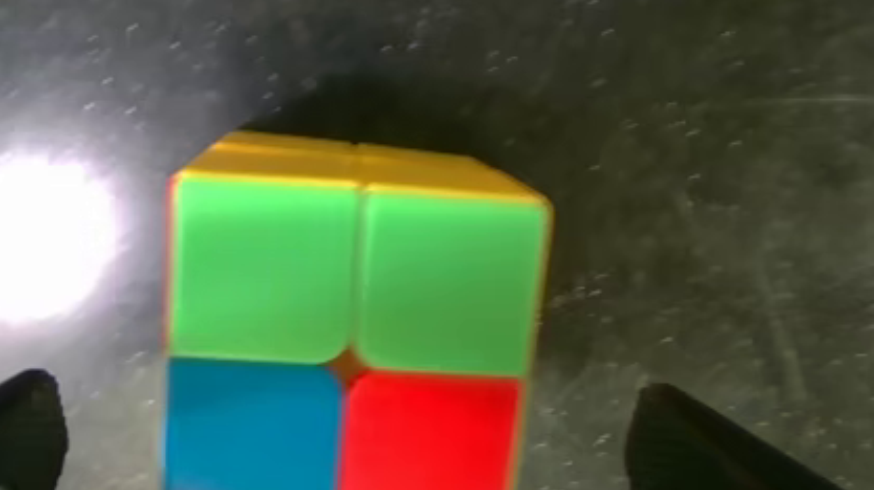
Q1. From the wrist camera's point of view, how high or low is the colored cube at (x=355, y=329) relative to the gripper's aim? Measure in millimeters.
A1. up 14 millimetres

Q2. Could you estimate how far the colored cube at (x=355, y=329) is from the camera?
[1] 145 millimetres [2] 90 millimetres
A2. [2]

Q3. Left/right offset of the colored cube at (x=355, y=329) with respect to the end effector? Measure in millimeters.
A3. right 1 millimetre

